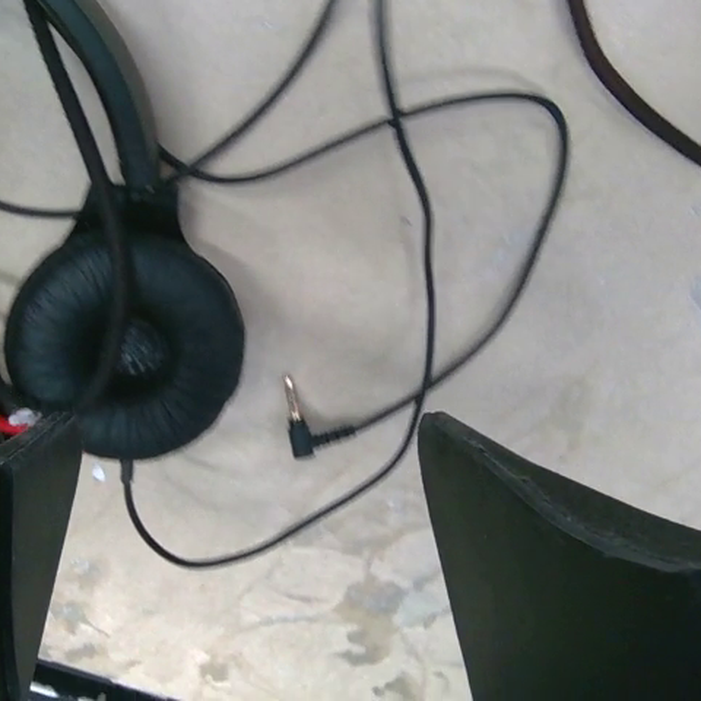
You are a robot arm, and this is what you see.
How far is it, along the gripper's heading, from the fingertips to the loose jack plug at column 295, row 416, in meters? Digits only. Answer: 0.041
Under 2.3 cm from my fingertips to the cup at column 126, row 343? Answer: No.
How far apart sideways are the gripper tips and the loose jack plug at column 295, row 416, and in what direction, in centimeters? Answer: 1.5 right
